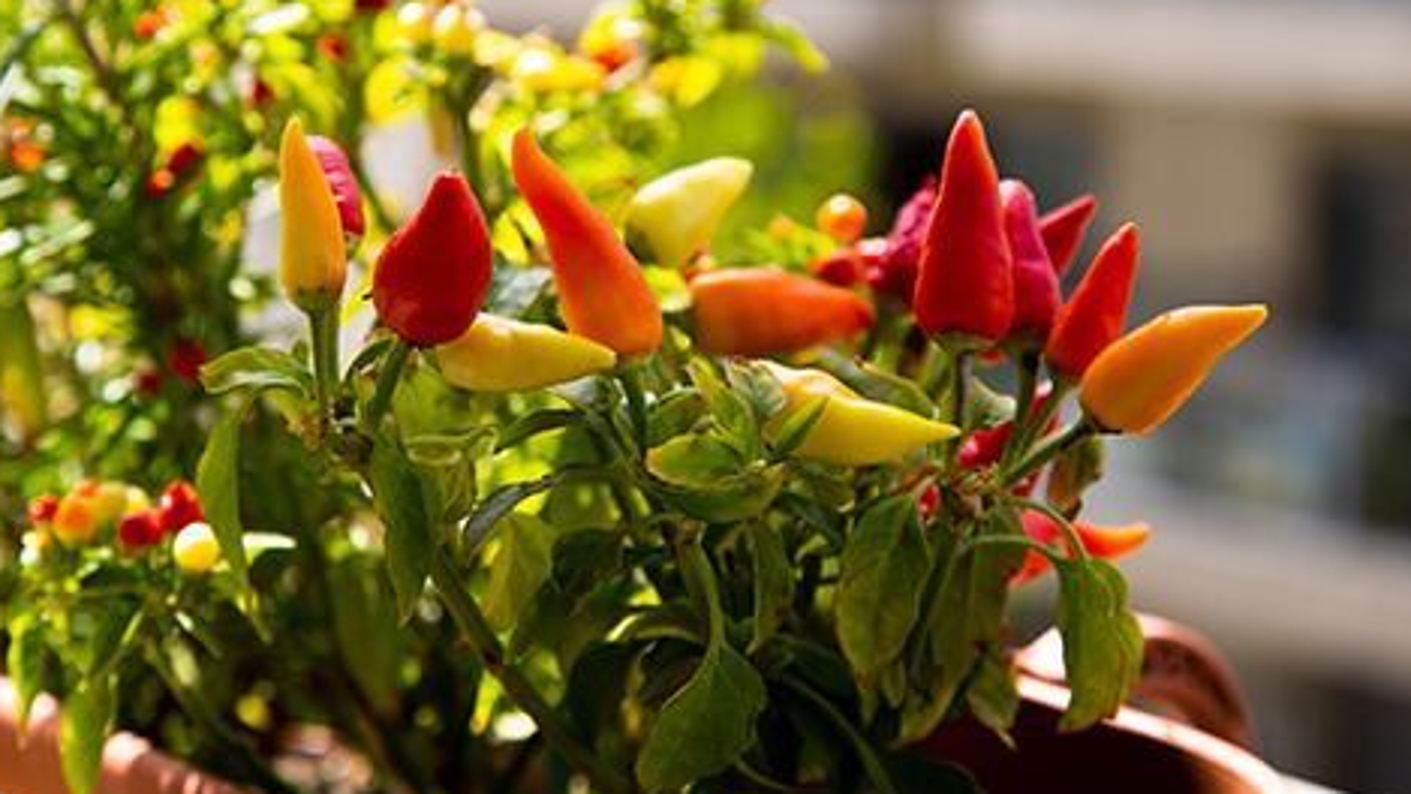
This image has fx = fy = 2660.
Width of the green chili pepper located at x=684, y=209 greater than 40mm?
nope

Give the true size of the ripening pepper located at x=967, y=248 along its longest axis. I need it in mm. No need to be exact. Leave out the unit.
40

Am I right that the ripening pepper located at x=967, y=248 is wider than 36mm?
nope

How long is the yellow chili pepper located at x=849, y=422 in mm? No need to be exact. Leave out the unit.
34

How long does the pepper stem located at x=326, y=356 measure from end to end in mm? No need to be exact. Leave out the unit.
19

What's the distance to the green chili pepper located at x=684, y=209 from the camera position in mm? No need to be exact. Leave out the unit.
506

Please estimate the real-world length of the orange chili pepper located at x=588, y=260, taking its longest visible dimension. I need it in mm. No need to be exact. Leave out the unit.
42

Taking depth into account, what's the distance between the ripening pepper located at x=967, y=248 and the yellow chili pepper located at x=849, y=422 in mm? No need to be exact. Leave out the unit.
38

